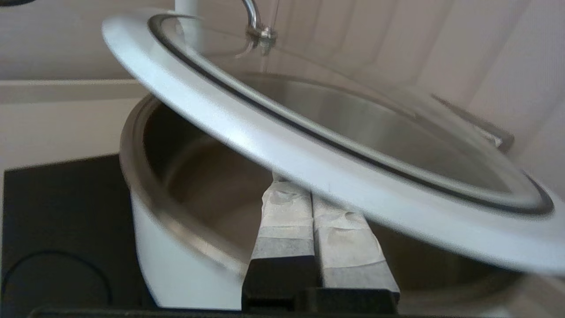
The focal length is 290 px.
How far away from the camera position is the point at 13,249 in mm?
216

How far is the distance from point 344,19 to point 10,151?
19.64 inches

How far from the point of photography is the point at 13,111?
37.8cm

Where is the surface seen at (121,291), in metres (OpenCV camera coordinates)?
(-0.119, 0.096, 0.205)

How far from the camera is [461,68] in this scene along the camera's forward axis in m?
0.352

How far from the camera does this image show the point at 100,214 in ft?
0.856

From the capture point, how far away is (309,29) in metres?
0.553

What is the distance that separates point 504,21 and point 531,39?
0.117 ft

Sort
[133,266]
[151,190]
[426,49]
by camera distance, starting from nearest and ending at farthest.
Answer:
[151,190] → [133,266] → [426,49]

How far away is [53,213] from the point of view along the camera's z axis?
25.1 cm

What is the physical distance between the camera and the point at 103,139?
0.364m

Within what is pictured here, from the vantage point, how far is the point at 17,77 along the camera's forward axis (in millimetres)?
420

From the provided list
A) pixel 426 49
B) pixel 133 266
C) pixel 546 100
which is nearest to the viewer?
pixel 133 266

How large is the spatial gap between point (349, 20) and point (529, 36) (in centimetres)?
25.7

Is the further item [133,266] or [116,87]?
[116,87]

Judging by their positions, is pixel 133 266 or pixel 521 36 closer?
pixel 133 266

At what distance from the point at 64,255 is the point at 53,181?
0.104 meters

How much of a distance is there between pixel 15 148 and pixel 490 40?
55.6 centimetres

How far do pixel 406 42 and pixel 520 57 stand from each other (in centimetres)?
14.1

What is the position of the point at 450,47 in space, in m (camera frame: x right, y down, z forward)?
(0.212, -0.145, 0.360)

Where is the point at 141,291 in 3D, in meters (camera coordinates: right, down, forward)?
(-0.106, 0.097, 0.208)

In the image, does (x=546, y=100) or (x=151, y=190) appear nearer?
(x=151, y=190)

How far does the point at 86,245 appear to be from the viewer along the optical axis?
0.757ft
